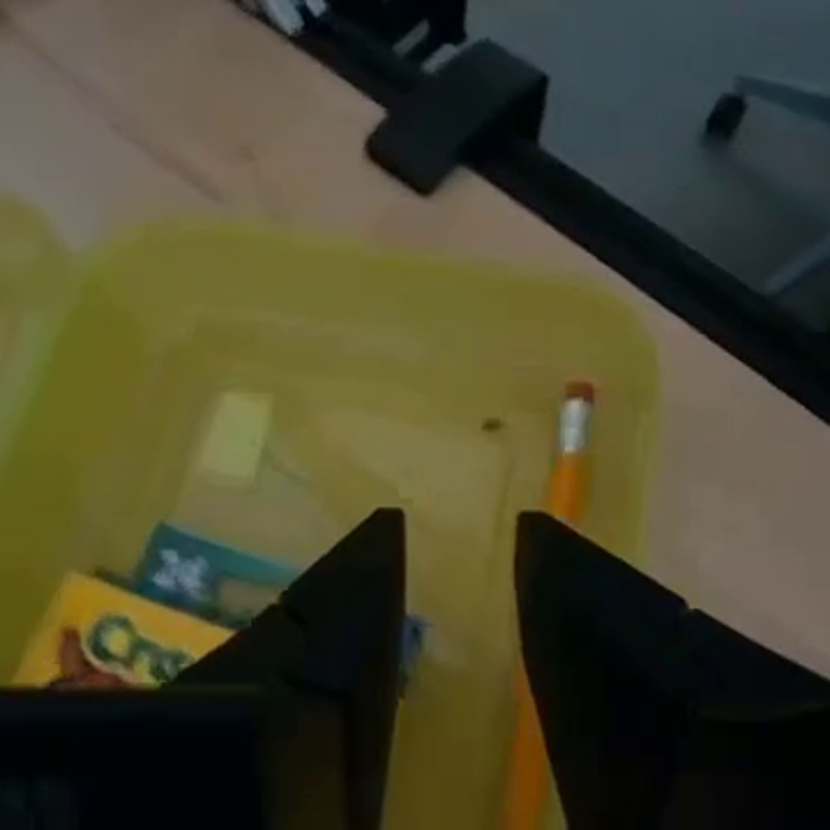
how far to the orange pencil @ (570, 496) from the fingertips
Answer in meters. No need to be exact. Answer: roughly 0.08 m
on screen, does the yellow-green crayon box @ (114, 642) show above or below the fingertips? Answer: below
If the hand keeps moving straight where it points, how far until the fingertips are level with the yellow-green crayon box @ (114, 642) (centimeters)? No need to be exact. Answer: roughly 3 cm
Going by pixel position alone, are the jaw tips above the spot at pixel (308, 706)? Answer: yes
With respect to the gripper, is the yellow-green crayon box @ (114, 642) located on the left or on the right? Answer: left
